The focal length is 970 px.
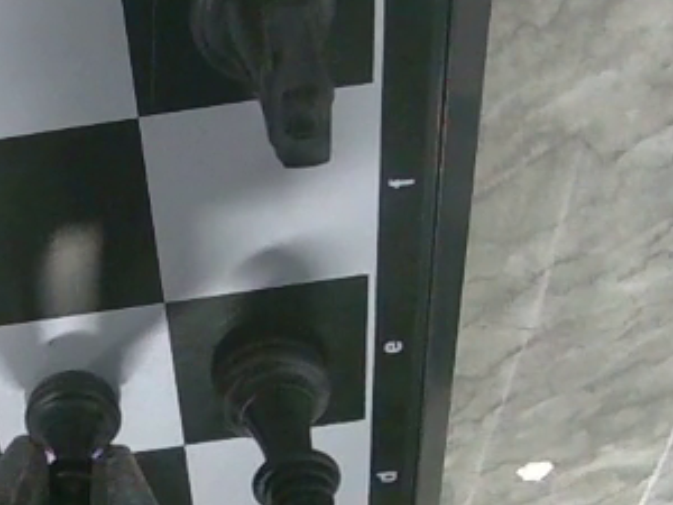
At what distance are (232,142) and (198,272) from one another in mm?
22

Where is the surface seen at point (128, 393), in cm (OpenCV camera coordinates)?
(-3.4, 2.3, 15.6)

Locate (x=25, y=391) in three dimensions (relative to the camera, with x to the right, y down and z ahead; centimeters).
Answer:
(-5.0, 2.3, 15.1)

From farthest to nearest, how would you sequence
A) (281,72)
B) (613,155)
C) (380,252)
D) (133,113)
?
(613,155) → (380,252) → (133,113) → (281,72)

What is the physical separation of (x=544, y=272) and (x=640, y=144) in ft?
0.087

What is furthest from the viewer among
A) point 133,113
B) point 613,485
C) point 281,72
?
point 613,485

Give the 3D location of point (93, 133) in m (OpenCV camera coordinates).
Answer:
(-0.033, -0.016, 0.129)

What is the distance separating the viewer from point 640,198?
178mm

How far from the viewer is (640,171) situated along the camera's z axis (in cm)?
17.5

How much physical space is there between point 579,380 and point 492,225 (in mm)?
45

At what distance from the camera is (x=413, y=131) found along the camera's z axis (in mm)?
140

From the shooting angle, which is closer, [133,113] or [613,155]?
[133,113]

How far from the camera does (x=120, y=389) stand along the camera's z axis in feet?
0.508

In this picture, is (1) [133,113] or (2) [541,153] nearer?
(1) [133,113]

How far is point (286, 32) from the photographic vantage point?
10.7cm

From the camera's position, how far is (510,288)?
18.4 centimetres

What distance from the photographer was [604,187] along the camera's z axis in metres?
0.175

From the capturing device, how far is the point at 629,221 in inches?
7.11

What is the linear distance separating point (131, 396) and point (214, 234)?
34 mm

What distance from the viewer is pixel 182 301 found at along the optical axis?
0.148m

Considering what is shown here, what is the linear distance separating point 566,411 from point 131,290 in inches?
3.99

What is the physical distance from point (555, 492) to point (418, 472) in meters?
0.052
